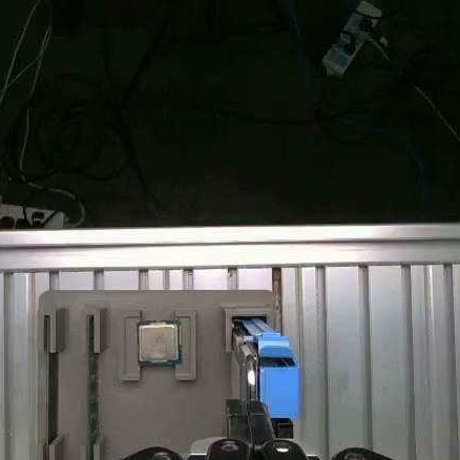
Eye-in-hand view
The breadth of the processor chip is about 3.4 centimetres.
